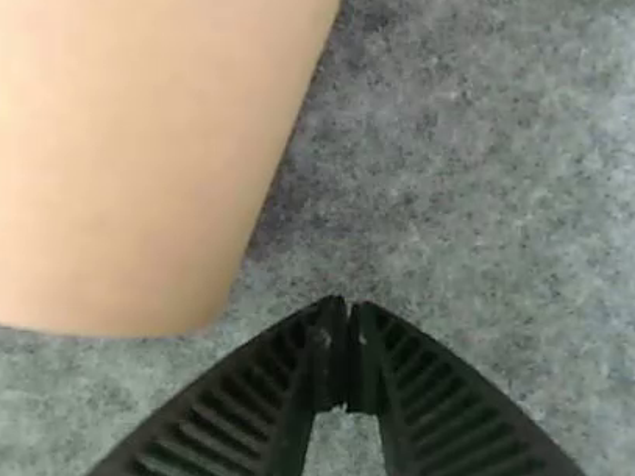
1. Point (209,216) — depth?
About 102 mm.
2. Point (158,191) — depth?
About 96 mm.
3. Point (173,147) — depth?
About 94 mm.
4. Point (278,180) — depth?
About 147 mm.
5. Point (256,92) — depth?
About 98 mm.
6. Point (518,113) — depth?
About 144 mm.
